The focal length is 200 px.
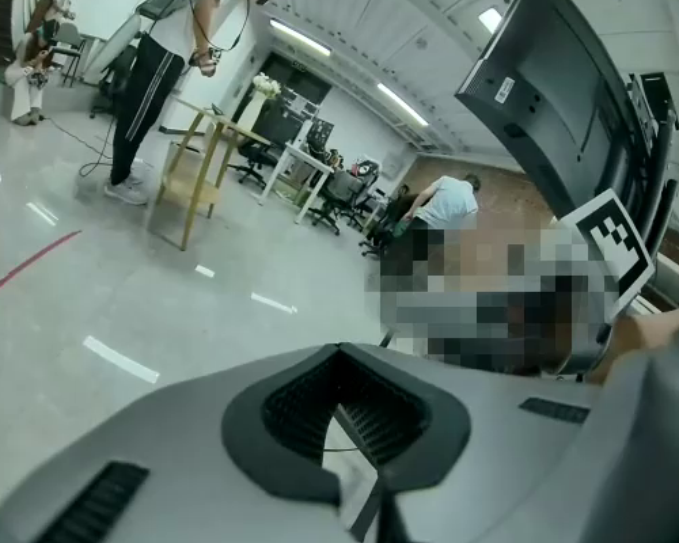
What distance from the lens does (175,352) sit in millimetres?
590

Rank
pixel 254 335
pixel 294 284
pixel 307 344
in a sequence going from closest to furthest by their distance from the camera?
pixel 254 335 → pixel 307 344 → pixel 294 284

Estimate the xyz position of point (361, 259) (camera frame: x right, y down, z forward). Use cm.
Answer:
(30.2, -15.3, 273.8)

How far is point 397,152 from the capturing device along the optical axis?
4463 mm

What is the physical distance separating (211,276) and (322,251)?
1301 millimetres

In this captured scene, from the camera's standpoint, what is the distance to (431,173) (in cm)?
423.9

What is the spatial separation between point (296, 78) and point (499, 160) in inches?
187.40

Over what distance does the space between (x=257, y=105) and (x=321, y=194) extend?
1823 mm

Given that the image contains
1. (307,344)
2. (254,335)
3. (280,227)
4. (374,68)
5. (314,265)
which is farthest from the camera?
(374,68)

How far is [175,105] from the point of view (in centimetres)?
192.8

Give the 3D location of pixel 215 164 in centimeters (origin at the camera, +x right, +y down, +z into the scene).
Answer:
(-167.8, -140.3, 226.0)

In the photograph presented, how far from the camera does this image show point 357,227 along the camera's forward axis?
433.4cm

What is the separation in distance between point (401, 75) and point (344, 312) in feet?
13.251

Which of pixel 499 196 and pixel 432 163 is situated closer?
pixel 499 196

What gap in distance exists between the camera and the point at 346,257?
8.108ft

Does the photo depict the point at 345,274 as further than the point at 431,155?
No

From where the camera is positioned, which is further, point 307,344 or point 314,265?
point 314,265

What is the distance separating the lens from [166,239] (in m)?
0.917

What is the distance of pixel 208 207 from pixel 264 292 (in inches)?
37.67

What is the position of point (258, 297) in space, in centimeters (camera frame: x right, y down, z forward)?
(-43.7, 15.0, 107.3)

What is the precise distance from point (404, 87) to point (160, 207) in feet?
14.263

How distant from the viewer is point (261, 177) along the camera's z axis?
2663 mm

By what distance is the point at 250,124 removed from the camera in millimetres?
973
